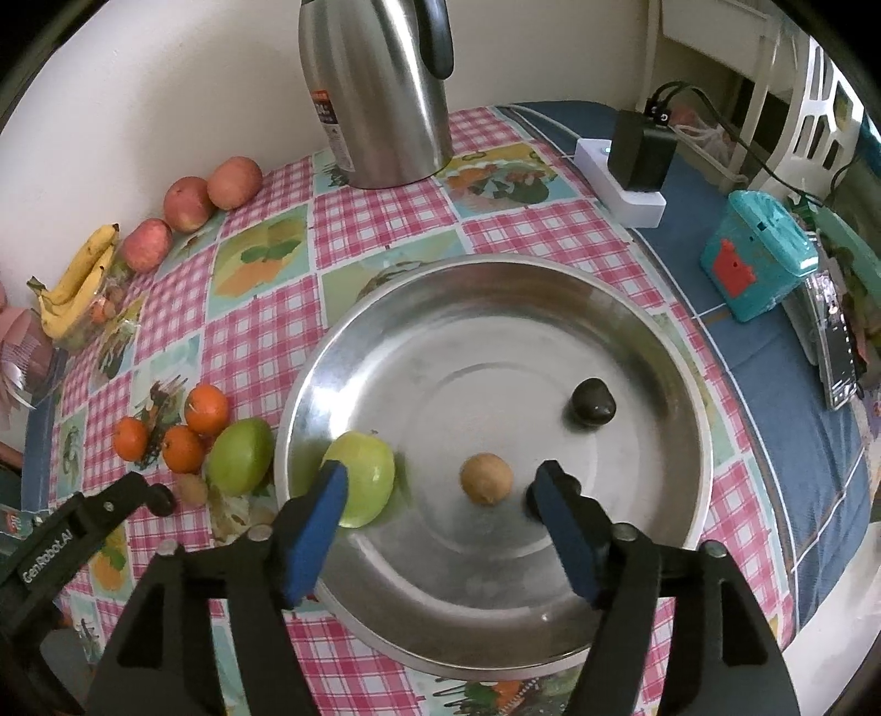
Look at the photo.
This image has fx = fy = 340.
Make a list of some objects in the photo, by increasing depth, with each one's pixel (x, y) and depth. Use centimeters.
- green fruit: [369, 461]; 15.8 cm
- brown round fruit: [486, 479]; 16.7 cm
- black round fruit: [592, 404]; 16.9 cm
- green fruit: [240, 458]; 17.0 cm
- black power adapter: [643, 148]; 17.6 cm
- brown round fruit: [192, 491]; 17.7 cm
- brown round fruit: [183, 451]; 18.4 cm
- brown round fruit: [207, 409]; 19.3 cm
- large metal bowl: [527, 362]; 20.3 cm
- white power strip: [632, 209]; 22.4 cm
- brown round fruit: [237, 180]; 30.0 cm
- brown round fruit: [187, 205]; 30.0 cm

